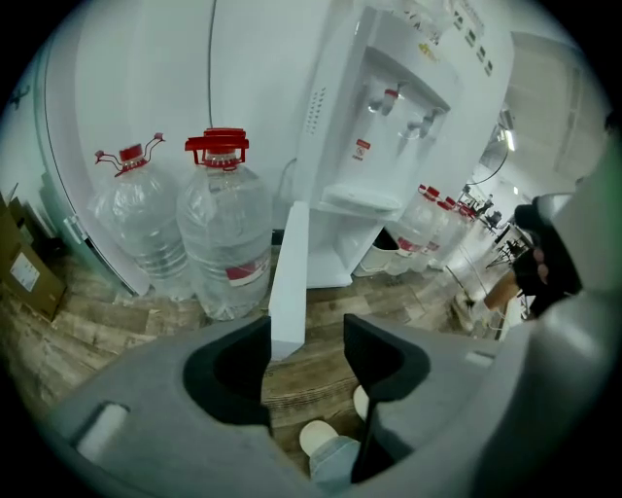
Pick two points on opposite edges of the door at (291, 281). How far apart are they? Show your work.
Actual span ≈ 3.5 cm
Opposite edges: (274, 281), (306, 282)
Apparent span = √((306 − 274)² + (282 − 281)²) = 32 px
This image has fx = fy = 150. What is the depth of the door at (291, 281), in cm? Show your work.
Depth = focal length × actual span / apparent span = 150 × 3.5 / 32 = 16.4 cm
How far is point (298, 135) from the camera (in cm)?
41.5
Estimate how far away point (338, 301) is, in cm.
61.4
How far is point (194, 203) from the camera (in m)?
0.23
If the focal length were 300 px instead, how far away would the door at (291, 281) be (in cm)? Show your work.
Depth = focal length × actual span / apparent span = 300 × 3.5 / 32 = 32.8 cm
